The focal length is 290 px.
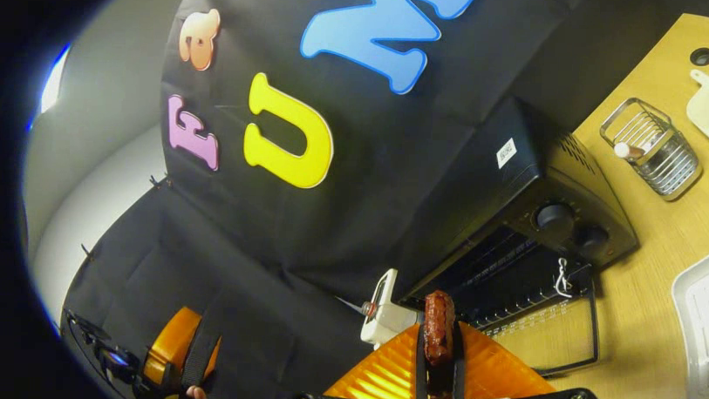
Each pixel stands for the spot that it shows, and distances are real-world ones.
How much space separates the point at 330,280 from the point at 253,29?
0.922m

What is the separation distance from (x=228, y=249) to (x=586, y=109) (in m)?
1.255

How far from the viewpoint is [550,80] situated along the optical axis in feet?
1.203

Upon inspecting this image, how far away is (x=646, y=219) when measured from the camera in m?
0.190

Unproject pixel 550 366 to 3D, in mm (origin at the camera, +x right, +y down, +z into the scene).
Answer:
(223, 240, 222)

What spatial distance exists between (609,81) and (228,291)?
1.452m

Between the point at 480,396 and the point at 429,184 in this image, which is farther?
the point at 429,184

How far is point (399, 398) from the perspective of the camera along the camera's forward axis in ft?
0.225

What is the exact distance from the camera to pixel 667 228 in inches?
6.05

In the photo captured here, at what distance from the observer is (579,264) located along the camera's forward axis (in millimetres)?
232

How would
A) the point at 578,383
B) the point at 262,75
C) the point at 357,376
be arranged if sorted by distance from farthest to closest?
the point at 262,75, the point at 578,383, the point at 357,376

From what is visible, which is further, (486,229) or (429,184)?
(429,184)

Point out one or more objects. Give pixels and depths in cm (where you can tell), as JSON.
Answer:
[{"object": "lowered door", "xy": [563, 325], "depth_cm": 24.3}, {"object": "oven", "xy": [546, 203], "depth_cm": 20.0}, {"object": "wire basket", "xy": [653, 148]}, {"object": "brown sausage", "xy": [439, 321], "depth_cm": 10.6}]

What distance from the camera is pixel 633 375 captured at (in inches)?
4.29

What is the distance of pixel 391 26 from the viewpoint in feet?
1.432

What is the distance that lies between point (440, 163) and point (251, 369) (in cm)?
134.5

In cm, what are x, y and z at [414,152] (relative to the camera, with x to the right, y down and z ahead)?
(12.8, -11.8, 59.1)

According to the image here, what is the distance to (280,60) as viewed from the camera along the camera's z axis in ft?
1.882
